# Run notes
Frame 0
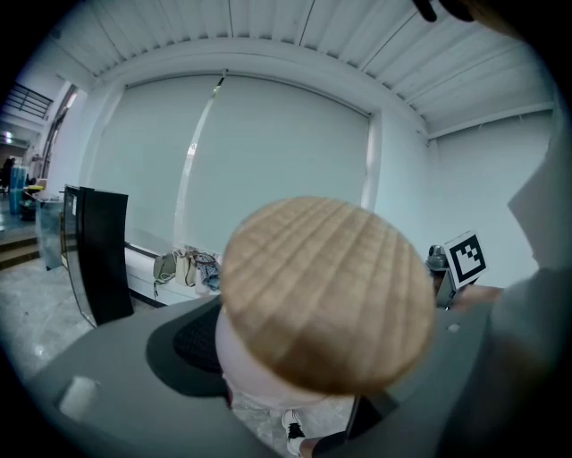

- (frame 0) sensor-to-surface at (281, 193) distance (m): 1.166
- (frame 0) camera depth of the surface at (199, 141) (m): 1.001
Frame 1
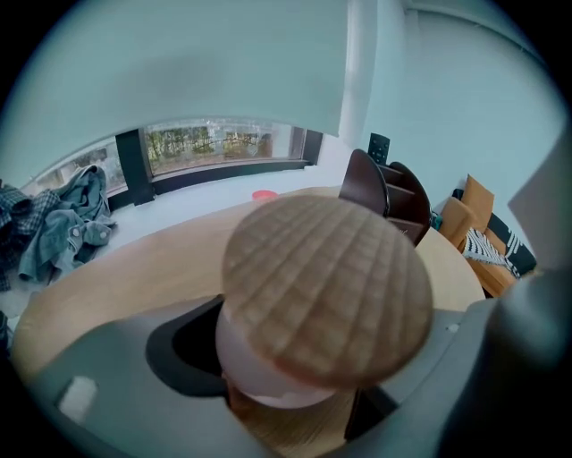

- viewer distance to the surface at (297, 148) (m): 0.854
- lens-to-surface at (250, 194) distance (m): 0.443
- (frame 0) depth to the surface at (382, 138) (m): 1.048
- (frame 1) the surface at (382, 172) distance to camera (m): 0.193
